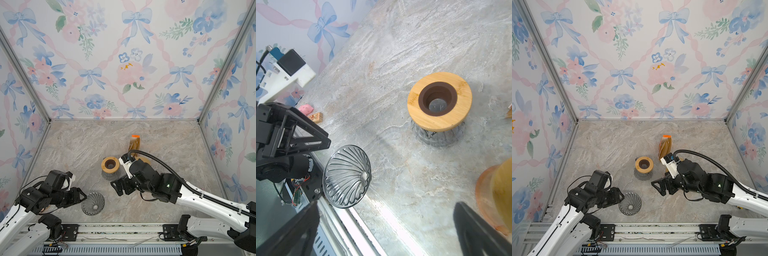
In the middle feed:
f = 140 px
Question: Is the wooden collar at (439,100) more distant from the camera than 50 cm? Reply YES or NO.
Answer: NO.

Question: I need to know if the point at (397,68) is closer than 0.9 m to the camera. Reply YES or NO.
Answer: YES.

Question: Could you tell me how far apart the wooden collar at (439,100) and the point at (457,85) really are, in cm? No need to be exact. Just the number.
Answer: 3

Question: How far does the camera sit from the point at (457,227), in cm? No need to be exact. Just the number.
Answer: 9

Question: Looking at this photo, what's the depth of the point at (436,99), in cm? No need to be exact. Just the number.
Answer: 25

